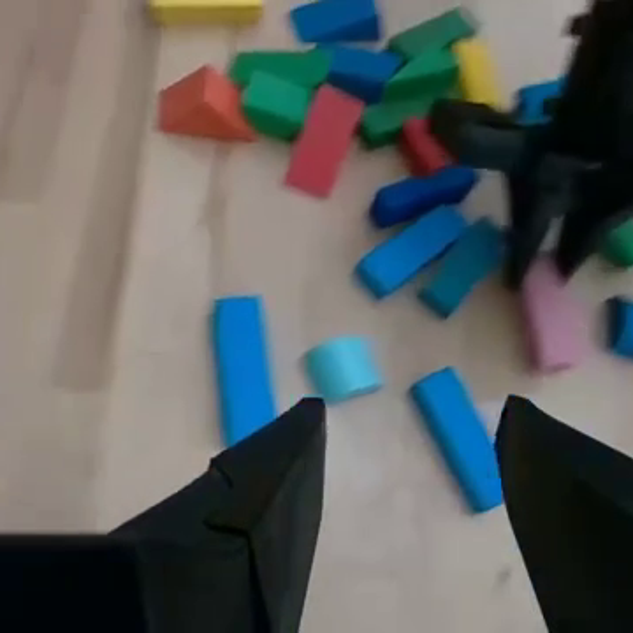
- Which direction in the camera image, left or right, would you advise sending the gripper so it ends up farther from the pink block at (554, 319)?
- left
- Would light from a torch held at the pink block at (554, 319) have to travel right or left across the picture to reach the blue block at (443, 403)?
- left
